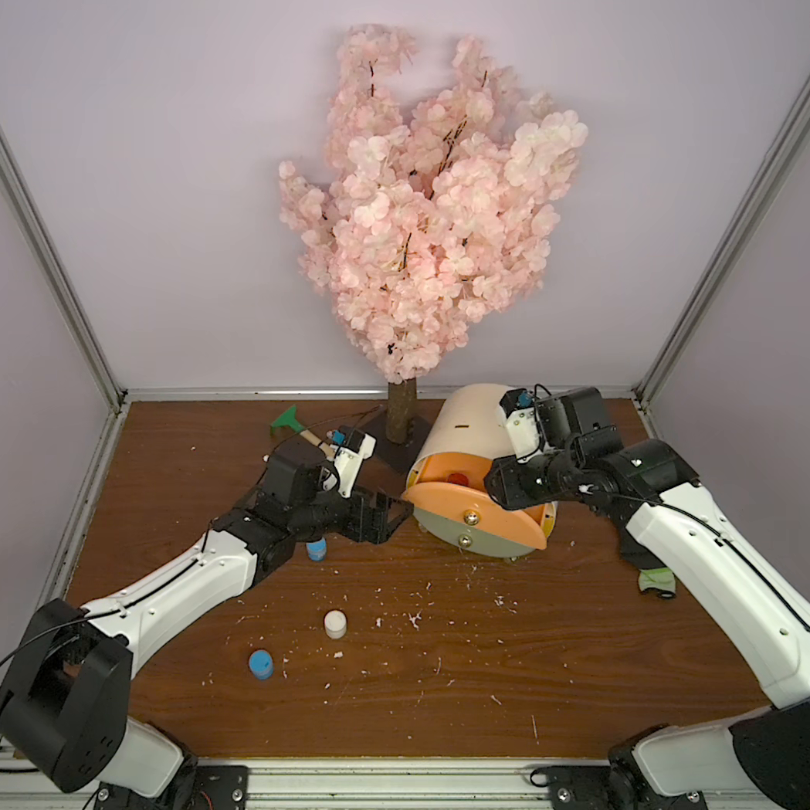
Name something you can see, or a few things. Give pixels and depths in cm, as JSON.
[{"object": "pink cherry blossom tree", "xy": [426, 219], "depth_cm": 64.1}]
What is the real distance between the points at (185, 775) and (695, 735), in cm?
55.8
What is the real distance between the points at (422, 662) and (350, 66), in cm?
83.7
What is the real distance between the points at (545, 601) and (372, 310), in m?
0.56
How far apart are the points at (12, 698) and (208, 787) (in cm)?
40.2
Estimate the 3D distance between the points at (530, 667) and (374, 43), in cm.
90.1
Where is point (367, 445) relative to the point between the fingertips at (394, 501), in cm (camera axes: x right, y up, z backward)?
-4.3, 8.2, 6.6
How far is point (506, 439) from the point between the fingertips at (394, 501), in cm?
19.1
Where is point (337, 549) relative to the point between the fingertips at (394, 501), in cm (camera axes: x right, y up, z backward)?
-8.6, -10.1, -16.5
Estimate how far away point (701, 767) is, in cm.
55.0
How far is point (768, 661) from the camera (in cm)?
43.2
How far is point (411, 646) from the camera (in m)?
0.88
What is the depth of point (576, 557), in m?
0.98
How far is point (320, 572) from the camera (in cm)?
96.2
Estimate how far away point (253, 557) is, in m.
0.59
